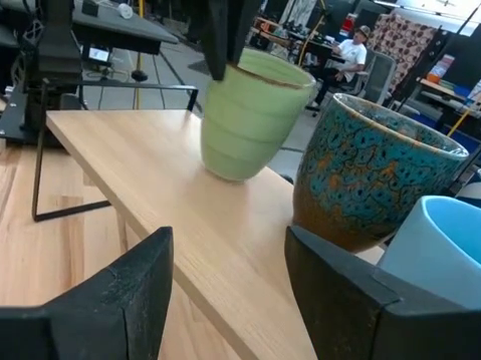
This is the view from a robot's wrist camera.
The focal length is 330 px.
How far are the gripper fingertips from the green mug at [250, 114] (centimeters)? 17.2 centimeters
